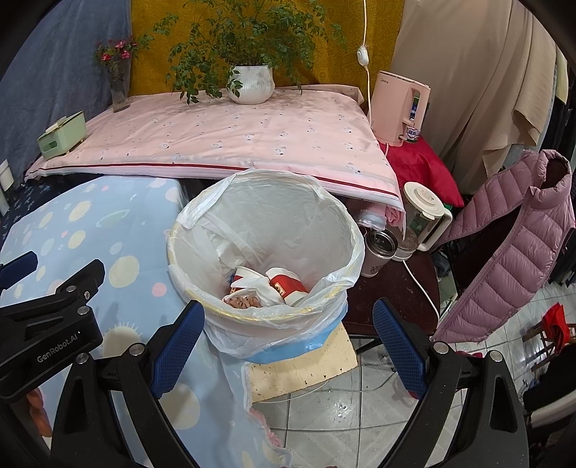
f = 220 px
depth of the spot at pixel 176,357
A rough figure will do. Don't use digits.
three inches

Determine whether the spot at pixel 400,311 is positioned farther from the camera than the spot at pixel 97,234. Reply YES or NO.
YES

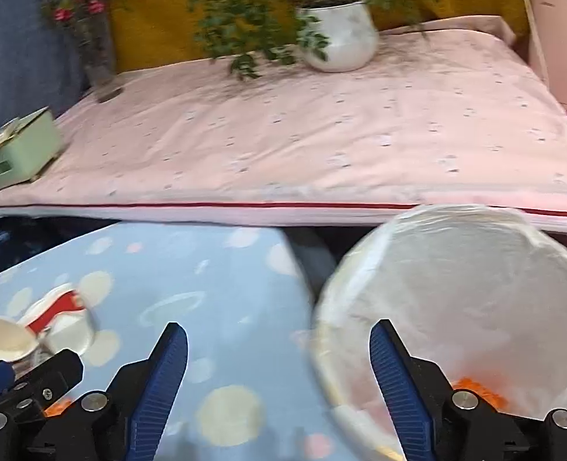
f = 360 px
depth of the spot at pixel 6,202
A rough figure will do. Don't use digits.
twenty-three inches

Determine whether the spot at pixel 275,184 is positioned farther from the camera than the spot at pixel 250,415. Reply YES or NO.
YES

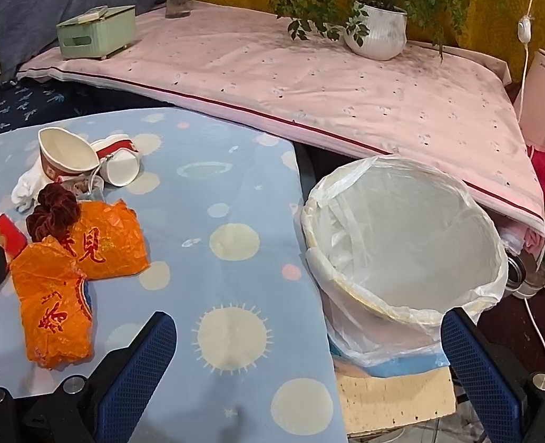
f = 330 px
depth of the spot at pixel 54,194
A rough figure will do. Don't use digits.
eleven inches

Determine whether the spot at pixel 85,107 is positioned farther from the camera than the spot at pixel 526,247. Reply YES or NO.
YES

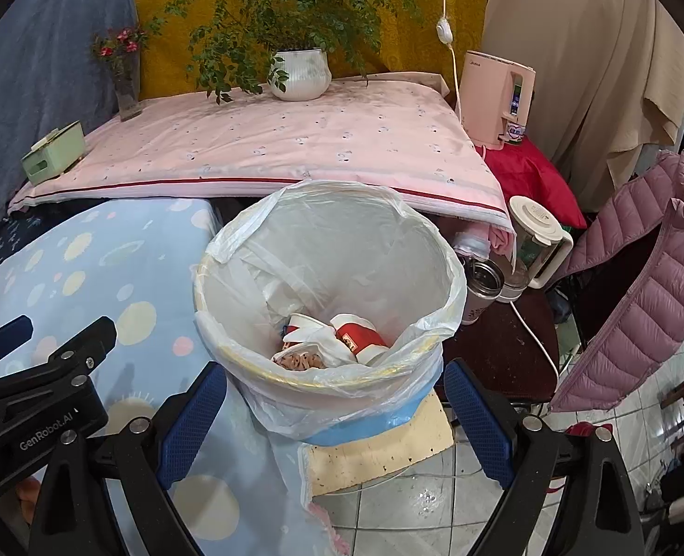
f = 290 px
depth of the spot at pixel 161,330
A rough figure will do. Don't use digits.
nine inches

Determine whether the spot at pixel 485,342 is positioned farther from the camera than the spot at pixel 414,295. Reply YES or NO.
YES

